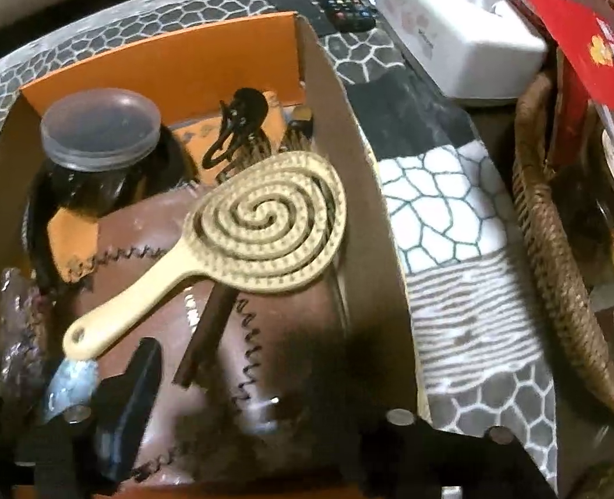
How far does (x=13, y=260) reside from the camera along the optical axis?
194 millimetres

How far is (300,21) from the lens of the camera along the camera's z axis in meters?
0.22

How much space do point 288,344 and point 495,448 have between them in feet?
0.40

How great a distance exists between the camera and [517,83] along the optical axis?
0.901 feet

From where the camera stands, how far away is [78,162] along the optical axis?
0.18 m

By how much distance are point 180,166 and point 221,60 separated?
0.300ft

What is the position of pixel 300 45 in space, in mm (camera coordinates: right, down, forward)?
(1, -150, 237)

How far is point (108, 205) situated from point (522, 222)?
296mm

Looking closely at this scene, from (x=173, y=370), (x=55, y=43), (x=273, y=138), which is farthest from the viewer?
(x=55, y=43)

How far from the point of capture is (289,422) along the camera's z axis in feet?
0.53

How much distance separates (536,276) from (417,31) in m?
0.23

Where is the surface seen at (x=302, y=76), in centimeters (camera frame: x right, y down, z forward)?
(0.1, -13.7, 26.4)

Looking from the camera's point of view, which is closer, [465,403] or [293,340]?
[293,340]

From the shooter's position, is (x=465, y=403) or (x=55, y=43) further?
(x=55, y=43)

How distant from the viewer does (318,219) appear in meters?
0.18

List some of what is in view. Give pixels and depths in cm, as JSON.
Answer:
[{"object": "brown leather pouch", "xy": [287, 331], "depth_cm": 17.8}, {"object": "orange box", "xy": [159, 46], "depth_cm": 21.4}, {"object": "tissue box", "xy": [456, 35], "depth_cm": 23.6}, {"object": "dark lidded jar", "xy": [101, 139], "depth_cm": 18.7}, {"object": "cream spiral hairbrush", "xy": [246, 232], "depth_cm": 18.5}]

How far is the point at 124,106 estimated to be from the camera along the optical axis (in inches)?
8.32

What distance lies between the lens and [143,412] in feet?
0.26
